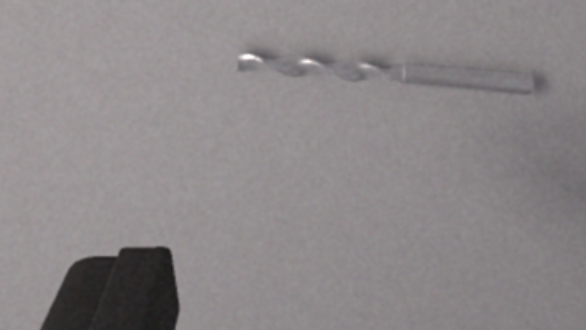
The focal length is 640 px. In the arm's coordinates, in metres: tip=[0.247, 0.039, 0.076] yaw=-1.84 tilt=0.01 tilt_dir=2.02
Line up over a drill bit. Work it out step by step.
Drill bit: at (396, 73)
Spot straight below the gripper: (360, 44)
Error right in the picture ≈ 0.009 m
Error up in the picture ≈ -0.006 m
Picture right, in the arm's axes = (cos(yaw), sin(yaw)) = (cos(-1.84), sin(-1.84)) = (-0.266, -0.964)
Picture up, in the arm's axes = (-sin(yaw), cos(yaw)) = (0.964, -0.266)
Move = error right * picture right + error up * picture up = 0.009 * (-0.266, -0.964) + (-0.006) * (0.964, -0.266) = (-0.008, -0.007) m
New position = tip + move = (0.247, 0.039) + (-0.008, -0.007) = (0.239, 0.032) m
Length of the move = sqrt((-0.008)^2 + (-0.007)^2) = 0.011 m
Lined up before moving (within 0.02 m)? 0.011 < 0.02, so yes
